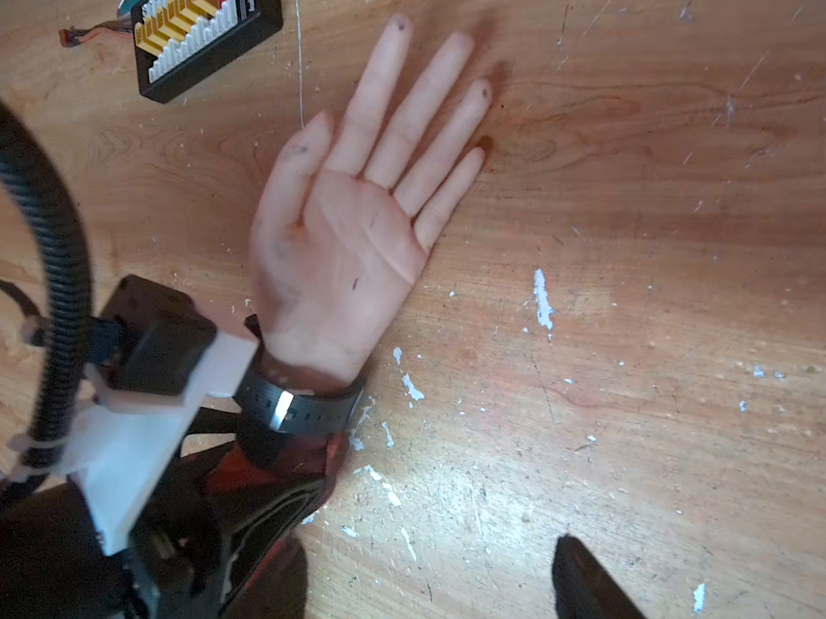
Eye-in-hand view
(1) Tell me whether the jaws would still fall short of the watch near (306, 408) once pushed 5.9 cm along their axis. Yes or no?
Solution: Yes.
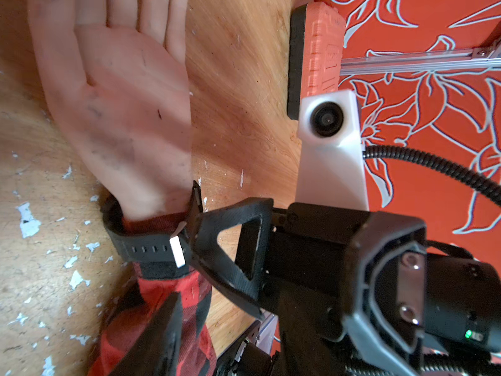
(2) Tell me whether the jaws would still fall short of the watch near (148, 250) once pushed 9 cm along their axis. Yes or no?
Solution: No.
